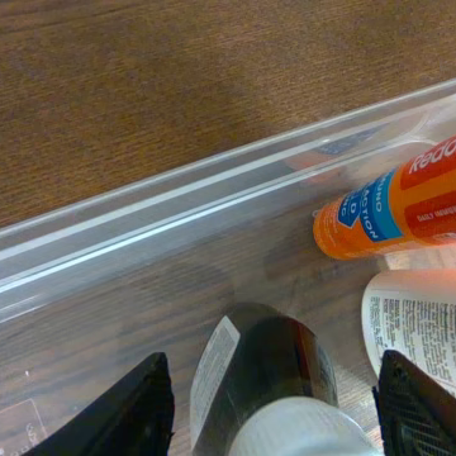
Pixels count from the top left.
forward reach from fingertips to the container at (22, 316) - 6.1 cm
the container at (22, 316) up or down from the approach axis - down
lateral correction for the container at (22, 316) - 10.3 cm to the left
